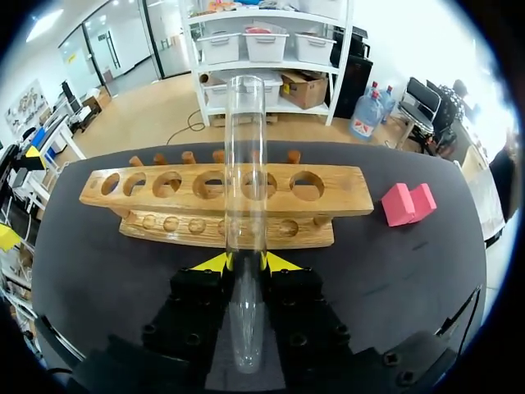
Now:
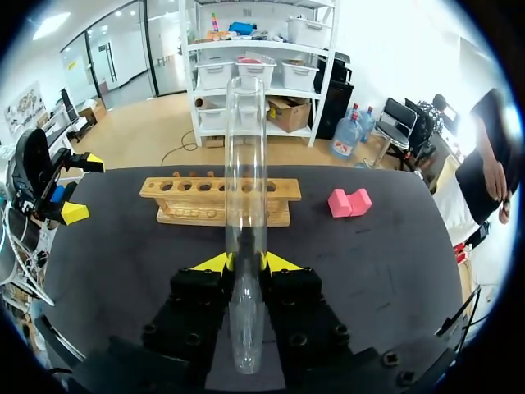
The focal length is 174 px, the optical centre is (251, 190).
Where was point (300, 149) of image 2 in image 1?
[317, 128]
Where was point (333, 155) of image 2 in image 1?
[353, 135]
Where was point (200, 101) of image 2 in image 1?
[205, 76]
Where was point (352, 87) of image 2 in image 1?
[371, 63]
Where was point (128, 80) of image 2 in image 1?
[133, 66]
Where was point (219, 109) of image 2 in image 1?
[227, 85]
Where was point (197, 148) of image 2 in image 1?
[204, 128]
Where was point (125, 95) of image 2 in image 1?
[129, 81]
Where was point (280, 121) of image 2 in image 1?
[295, 97]
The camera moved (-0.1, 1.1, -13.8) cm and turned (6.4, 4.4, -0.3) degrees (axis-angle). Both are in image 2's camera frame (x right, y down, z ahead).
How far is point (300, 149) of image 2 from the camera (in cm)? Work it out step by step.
Same point in image 1: (317, 128)
Lens distortion: too large to triangulate
Estimated depth ≈ 166.3 cm
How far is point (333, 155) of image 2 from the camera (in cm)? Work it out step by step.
Same point in image 1: (353, 135)
Lens distortion: too large to triangulate
Estimated depth ≈ 164.2 cm
